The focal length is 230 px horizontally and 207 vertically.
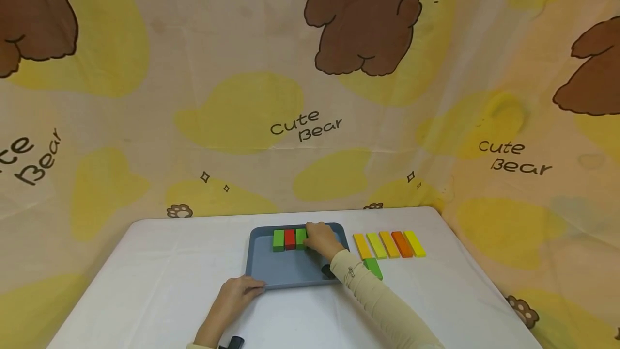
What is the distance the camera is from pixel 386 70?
51.8cm

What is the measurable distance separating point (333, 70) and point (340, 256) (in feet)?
1.48

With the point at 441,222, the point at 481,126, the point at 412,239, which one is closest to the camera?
the point at 481,126

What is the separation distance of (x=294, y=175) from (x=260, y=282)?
12.49 inches

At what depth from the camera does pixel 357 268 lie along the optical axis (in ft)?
1.55

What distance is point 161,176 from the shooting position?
24.36 inches

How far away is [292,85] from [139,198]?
0.55 metres

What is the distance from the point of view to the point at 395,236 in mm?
704

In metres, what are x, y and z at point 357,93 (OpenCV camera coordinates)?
(0.106, -0.215, 0.549)

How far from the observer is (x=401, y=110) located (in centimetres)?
59.7

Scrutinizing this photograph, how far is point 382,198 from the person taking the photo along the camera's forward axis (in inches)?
31.07

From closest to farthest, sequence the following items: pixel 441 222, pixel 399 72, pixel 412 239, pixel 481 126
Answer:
pixel 399 72 → pixel 481 126 → pixel 412 239 → pixel 441 222

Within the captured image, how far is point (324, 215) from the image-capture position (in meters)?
0.80

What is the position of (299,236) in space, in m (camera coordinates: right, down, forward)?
(-0.040, 0.202, 0.665)

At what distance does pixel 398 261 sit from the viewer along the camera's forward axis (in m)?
0.64

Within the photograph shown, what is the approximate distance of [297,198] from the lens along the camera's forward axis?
2.420 ft

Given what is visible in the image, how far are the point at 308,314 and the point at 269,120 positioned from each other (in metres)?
0.51

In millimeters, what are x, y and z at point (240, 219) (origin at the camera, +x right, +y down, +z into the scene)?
(-239, 166, 754)

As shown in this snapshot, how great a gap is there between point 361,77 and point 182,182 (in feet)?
1.84

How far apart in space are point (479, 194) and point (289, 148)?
1.799ft

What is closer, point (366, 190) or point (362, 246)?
point (362, 246)

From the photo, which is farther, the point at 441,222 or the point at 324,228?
the point at 441,222

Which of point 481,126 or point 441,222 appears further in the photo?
point 441,222
